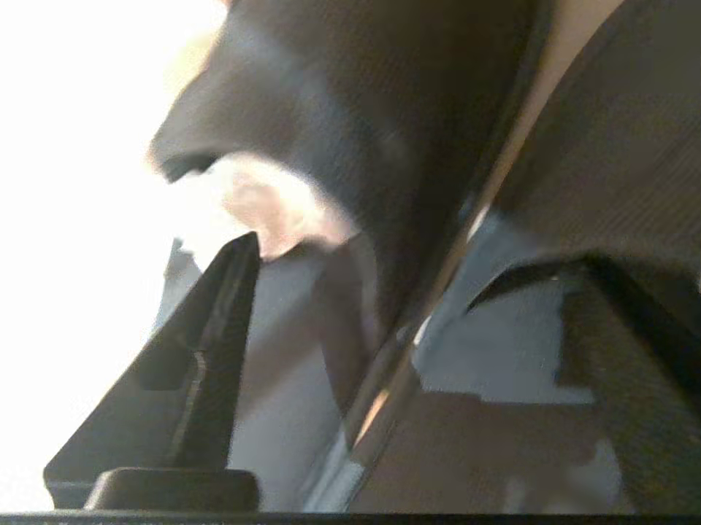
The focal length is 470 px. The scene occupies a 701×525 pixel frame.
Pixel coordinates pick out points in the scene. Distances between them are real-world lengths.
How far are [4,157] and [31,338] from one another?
0.11 metres

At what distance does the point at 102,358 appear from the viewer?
0.26 metres

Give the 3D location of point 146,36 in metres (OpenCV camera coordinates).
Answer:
(-0.079, -0.088, 0.185)

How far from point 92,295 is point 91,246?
0.090 ft

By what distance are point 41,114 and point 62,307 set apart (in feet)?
0.37

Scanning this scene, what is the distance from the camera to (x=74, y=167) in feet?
0.90

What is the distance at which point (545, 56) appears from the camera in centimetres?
14.9

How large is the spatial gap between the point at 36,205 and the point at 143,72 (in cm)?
14.3

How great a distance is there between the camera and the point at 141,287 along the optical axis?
0.852 feet

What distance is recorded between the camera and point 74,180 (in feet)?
0.90

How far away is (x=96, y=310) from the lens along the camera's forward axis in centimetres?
26.5

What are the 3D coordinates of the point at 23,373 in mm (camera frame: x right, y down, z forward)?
(-183, 63, 271)

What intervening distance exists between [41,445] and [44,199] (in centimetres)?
13.8

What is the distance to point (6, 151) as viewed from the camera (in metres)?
0.28

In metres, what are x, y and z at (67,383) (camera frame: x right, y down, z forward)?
(-0.156, 0.066, 0.265)

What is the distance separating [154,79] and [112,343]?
14.9 centimetres

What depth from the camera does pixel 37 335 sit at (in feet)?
0.89

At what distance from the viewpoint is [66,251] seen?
0.27 meters
